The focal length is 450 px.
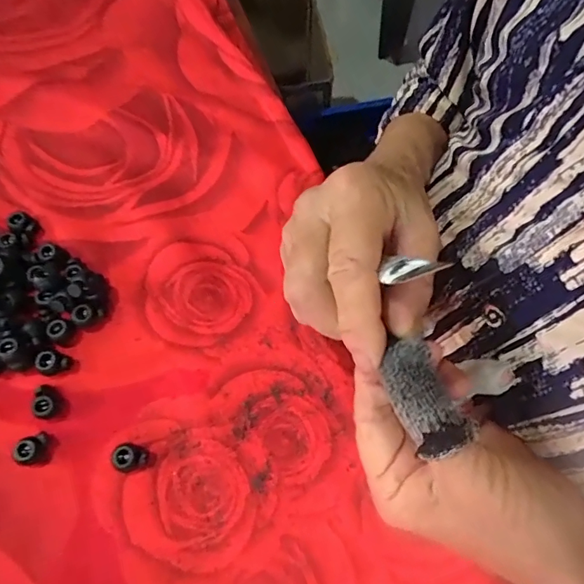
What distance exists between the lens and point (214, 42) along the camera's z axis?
1.226 ft

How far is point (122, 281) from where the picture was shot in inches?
11.80

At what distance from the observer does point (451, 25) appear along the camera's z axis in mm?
277

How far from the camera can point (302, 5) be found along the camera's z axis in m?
0.776

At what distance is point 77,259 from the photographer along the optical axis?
29.3cm

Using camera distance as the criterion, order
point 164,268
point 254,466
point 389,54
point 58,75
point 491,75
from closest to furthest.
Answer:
1. point 491,75
2. point 254,466
3. point 164,268
4. point 58,75
5. point 389,54

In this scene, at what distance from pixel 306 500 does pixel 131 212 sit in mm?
217

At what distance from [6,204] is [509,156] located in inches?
12.43

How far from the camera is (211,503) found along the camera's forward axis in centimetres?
25.2

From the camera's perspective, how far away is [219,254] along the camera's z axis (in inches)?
12.00

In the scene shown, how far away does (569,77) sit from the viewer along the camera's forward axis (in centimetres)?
17.1

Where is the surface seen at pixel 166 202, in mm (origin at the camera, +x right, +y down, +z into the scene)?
(-88, -62, 317)

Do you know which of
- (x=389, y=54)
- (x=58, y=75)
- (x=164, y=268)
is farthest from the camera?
(x=389, y=54)

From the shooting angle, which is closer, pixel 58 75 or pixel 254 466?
pixel 254 466

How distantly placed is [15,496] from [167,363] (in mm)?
106

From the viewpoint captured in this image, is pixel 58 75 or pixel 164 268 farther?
pixel 58 75

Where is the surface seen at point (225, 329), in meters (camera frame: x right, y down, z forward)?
(-0.041, 0.023, 0.284)

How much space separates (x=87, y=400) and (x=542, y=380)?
24.6 centimetres

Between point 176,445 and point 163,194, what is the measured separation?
170 millimetres

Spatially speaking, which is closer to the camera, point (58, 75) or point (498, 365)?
point (498, 365)

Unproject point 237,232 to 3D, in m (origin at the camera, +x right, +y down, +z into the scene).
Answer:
(-0.038, -0.041, 0.312)

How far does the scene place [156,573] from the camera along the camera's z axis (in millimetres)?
238

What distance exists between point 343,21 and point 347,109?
851 mm
